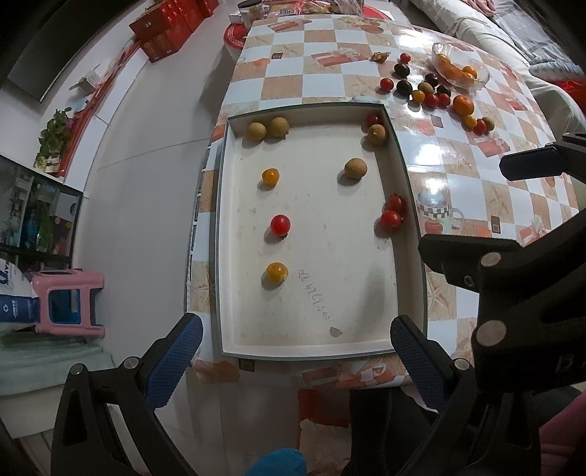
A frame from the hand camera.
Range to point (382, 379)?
21.4 cm
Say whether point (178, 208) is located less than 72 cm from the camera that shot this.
No
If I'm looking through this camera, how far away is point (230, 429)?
74.6 cm
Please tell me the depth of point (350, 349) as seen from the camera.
21.2 cm
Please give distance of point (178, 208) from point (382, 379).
101.5 cm
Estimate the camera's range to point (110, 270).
94.0 cm
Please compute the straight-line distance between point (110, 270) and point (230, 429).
102.4 cm
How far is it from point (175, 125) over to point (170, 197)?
47.7 cm
